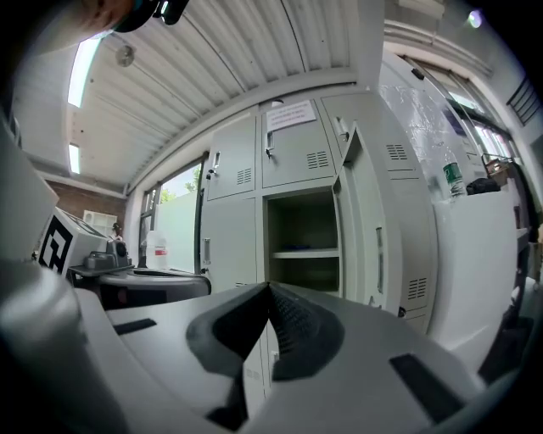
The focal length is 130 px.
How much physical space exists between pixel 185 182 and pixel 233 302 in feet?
8.04

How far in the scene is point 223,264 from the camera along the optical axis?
1.523 feet

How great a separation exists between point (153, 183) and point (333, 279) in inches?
148.62

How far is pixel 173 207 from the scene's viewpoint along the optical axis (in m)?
1.93

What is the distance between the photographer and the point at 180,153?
1668 mm

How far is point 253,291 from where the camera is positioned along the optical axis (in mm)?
91

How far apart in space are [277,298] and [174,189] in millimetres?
2751

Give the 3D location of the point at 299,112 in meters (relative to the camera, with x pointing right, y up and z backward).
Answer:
(0.126, 0.464, -0.455)

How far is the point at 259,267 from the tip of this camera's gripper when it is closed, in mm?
335

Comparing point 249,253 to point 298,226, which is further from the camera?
point 298,226

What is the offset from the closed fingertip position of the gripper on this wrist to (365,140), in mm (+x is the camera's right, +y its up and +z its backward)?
(130, 156, -23)

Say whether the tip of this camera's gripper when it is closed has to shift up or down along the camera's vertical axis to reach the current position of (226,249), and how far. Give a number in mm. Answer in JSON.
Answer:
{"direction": "down", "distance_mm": 65}

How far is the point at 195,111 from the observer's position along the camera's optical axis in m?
1.27

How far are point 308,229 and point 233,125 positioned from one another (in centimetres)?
72.7

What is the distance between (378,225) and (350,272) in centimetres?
23.0

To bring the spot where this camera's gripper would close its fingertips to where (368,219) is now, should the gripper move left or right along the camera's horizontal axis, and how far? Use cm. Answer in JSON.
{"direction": "right", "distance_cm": 16.9}

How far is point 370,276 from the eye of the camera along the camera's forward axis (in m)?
0.17

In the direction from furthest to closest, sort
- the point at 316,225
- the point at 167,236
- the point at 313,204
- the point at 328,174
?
the point at 167,236 > the point at 316,225 > the point at 313,204 > the point at 328,174

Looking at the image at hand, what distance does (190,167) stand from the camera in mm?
1912

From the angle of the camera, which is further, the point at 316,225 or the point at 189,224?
the point at 189,224

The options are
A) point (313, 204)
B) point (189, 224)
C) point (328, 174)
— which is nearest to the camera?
point (328, 174)

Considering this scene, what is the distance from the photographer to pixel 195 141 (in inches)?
58.99

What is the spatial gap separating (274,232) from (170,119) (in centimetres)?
222.0

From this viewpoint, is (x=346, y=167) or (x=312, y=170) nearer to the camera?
(x=346, y=167)

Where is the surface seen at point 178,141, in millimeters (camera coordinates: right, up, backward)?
(-1409, 1180, -1536)

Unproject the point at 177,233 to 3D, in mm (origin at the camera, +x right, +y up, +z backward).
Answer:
(-1480, -232, -1774)

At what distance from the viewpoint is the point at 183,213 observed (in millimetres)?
1774
